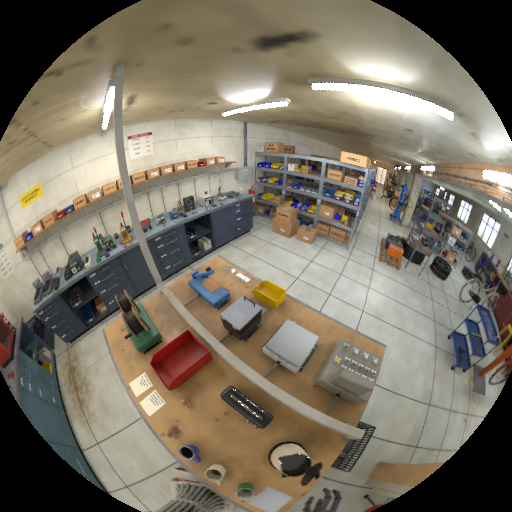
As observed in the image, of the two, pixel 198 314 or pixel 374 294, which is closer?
pixel 198 314

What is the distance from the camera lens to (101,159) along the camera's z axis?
1.412 m

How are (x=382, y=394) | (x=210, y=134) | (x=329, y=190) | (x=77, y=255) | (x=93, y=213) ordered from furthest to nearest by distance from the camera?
(x=329, y=190) → (x=210, y=134) → (x=93, y=213) → (x=77, y=255) → (x=382, y=394)

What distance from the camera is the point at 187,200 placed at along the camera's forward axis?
2589 mm

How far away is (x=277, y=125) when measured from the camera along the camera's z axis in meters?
3.502

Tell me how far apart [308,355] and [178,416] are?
798 millimetres

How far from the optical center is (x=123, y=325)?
3.048 ft

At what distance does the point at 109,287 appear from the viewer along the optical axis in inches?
67.85

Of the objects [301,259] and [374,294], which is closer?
[374,294]

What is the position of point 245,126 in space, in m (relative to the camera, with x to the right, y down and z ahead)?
(-0.245, -3.027, 3.138)

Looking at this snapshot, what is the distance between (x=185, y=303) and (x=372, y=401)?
7.191ft

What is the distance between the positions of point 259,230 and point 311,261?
5.062 feet

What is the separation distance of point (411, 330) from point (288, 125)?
5.063 meters

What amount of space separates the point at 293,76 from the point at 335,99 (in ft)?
2.268

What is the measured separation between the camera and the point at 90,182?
1424 millimetres

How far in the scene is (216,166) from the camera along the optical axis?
10.336 ft

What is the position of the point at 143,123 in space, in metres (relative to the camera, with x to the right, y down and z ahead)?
(-1.753, -2.064, 1.631)

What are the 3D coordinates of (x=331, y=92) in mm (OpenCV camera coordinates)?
(732, -1585, 965)

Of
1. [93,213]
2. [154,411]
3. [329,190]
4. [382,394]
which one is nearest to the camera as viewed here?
[154,411]

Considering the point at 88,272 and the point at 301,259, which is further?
the point at 301,259

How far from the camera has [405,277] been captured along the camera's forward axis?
2.606 meters

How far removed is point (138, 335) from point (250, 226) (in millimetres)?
3273

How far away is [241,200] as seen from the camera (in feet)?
10.468
